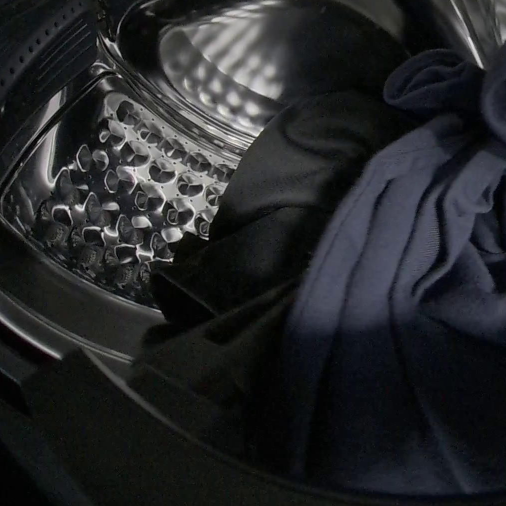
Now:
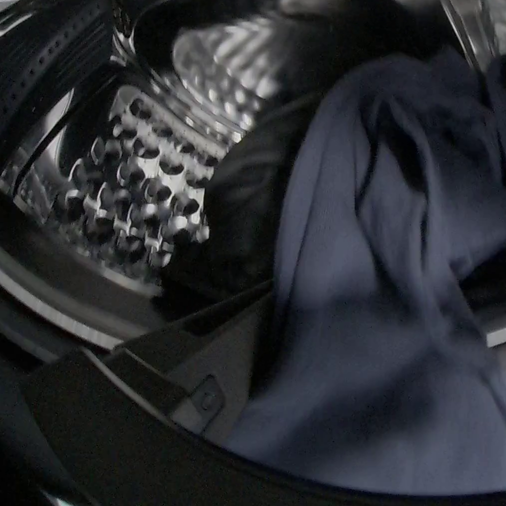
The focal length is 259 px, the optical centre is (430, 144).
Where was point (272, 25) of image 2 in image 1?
[260, 12]
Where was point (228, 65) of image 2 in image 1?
[219, 63]
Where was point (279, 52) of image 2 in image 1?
[272, 44]
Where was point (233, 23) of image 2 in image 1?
[220, 14]
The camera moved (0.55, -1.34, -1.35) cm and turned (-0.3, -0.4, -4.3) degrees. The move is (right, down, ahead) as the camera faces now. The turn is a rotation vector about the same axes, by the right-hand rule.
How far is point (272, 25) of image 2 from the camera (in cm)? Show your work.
Match in image 1: (260, 12)
Lens distortion: too large to triangulate
Depth: about 17.7 cm
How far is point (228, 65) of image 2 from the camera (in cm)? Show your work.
Match in image 1: (219, 63)
Lens distortion: too large to triangulate
Depth: about 19.5 cm
